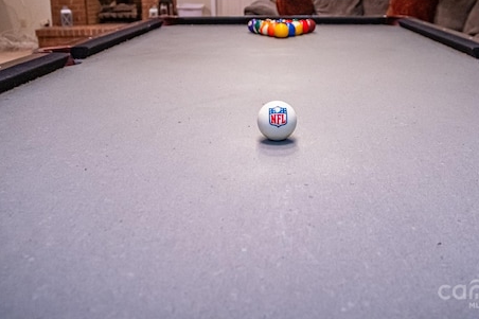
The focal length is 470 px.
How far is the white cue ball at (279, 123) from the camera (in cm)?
98.6
